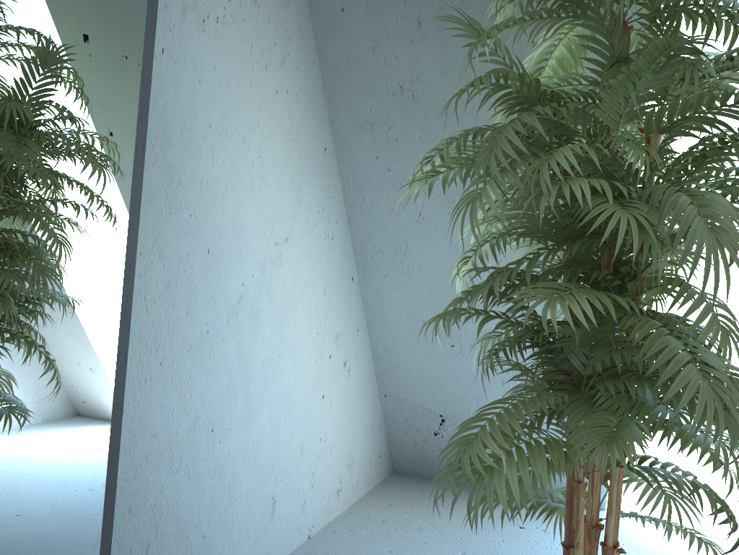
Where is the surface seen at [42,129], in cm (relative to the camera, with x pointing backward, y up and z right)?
(-125, 29, -64)

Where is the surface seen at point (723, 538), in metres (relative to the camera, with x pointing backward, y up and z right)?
(-2.93, -1.20, 1.62)

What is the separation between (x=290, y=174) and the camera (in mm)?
2195

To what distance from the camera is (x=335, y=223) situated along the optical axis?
2.59 metres

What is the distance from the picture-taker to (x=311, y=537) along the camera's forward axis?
8.42 feet

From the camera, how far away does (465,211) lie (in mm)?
1287

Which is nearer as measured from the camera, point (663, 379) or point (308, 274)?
point (663, 379)

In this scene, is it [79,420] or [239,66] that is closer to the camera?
[79,420]

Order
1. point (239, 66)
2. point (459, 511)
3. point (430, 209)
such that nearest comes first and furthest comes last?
1. point (239, 66)
2. point (430, 209)
3. point (459, 511)

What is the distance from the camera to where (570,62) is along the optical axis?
5.90 feet

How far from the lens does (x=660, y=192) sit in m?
1.13

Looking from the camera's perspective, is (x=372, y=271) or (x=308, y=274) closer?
(x=308, y=274)

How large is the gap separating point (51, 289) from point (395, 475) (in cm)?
260

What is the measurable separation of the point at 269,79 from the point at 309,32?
0.36 metres

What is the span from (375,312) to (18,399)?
1.85m

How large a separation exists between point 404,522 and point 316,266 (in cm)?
123

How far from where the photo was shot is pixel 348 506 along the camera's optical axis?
9.67ft

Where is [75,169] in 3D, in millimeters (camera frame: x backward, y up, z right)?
(-1334, 225, -613)

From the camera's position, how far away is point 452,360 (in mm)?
2967

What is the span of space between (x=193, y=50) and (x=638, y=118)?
1106 millimetres

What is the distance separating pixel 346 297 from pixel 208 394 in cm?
103

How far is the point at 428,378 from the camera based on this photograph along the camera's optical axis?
10.1 feet

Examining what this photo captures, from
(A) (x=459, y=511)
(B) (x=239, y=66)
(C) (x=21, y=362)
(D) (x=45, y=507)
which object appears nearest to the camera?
(C) (x=21, y=362)
